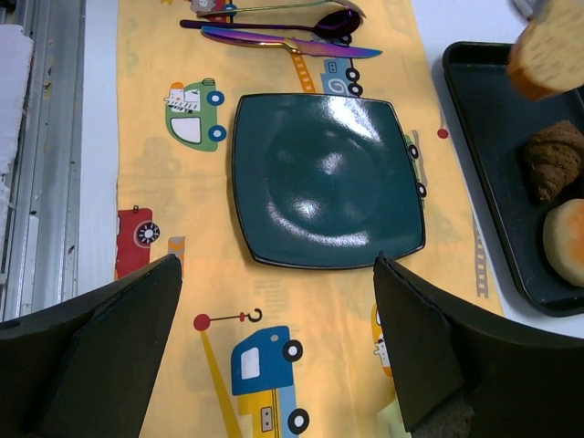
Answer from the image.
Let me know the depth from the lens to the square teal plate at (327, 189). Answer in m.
0.343 metres
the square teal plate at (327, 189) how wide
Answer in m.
0.184 metres
